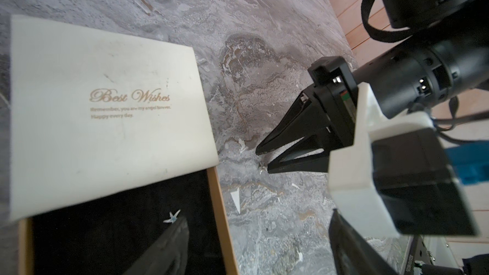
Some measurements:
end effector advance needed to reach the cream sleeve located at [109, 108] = 1.2 in
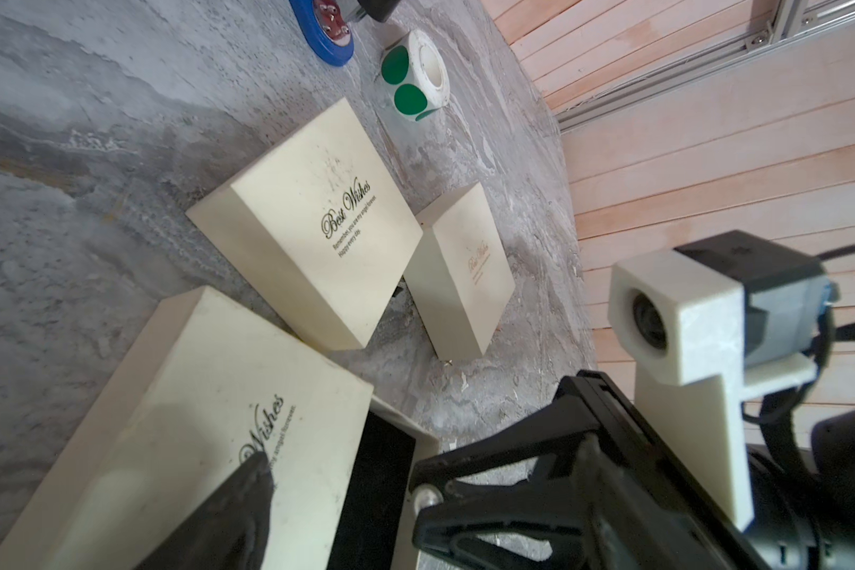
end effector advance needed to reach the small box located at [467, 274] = 5.8 in
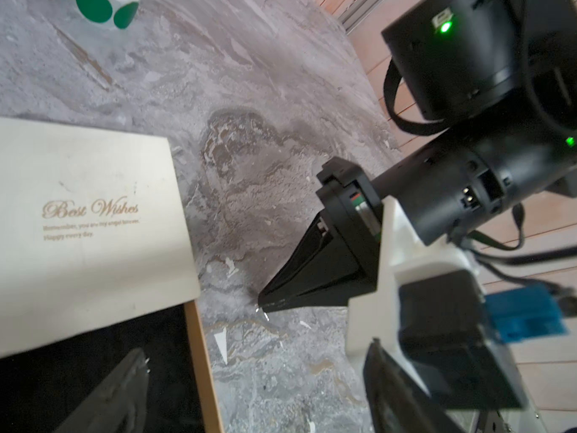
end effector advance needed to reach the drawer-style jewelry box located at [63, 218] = 1.7 in
